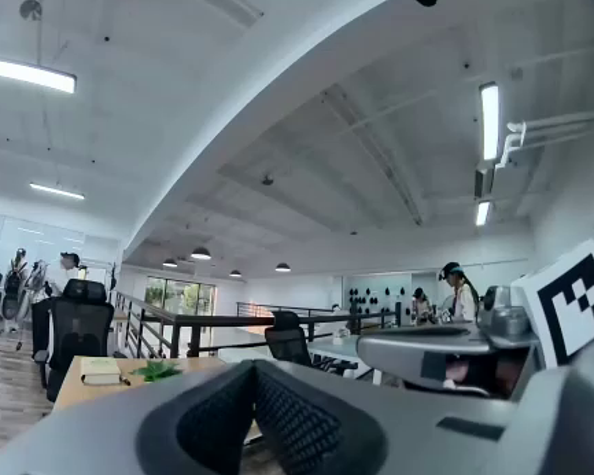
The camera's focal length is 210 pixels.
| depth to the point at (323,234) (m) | 7.2 |
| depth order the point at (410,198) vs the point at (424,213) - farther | point at (424,213) |
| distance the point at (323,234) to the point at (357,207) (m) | 1.9 |
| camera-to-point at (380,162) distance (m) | 3.4 |
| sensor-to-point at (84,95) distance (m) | 1.7 |
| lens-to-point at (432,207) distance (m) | 4.9 |
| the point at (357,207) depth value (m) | 5.5 |
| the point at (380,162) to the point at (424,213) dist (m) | 2.7 |
